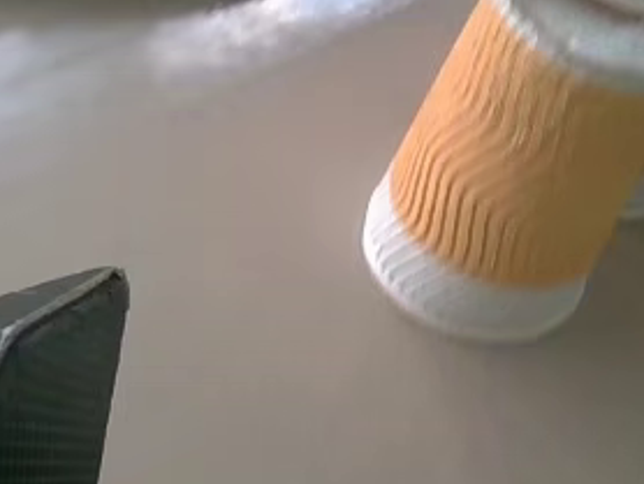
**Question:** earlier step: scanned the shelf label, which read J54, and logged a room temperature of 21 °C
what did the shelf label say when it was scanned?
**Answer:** the shelf label read J54.

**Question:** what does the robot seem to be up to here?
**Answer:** reaching for a cup

**Question:** Quick one: depth of the spot at [640, 26], in mm? No need to be exact.
**Answer:** 196

**Question:** What's the range from the camera to the spot at [235, 204], in mm? No need to be exact.
**Answer:** 258

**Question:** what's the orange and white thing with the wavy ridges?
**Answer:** a ripple-textured cup

**Question:** depth from camera for the spot at [313, 422]
In mm, please. No need to be exact.
**Answer:** 217

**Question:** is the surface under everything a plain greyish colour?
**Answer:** yes, it's plain grey

**Question:** Tell me how far it is between the spot at [381, 17] and the cups at [527, 177]. In mm, please. No need to be exact.
**Answer:** 151

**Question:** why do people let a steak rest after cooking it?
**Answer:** resting helps the meat hold onto its juices when you cut it.

